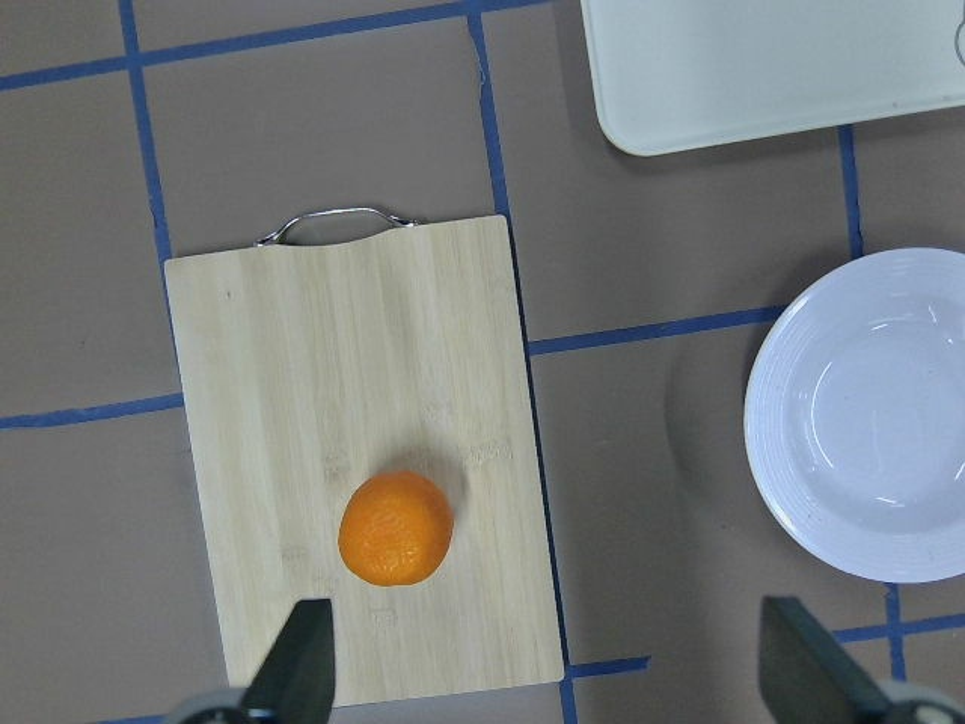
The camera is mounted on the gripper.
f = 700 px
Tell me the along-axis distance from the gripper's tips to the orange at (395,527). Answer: Approx. 25.4 cm
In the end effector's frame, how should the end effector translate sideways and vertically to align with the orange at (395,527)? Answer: 6.9 cm to the left, then 7.0 cm down
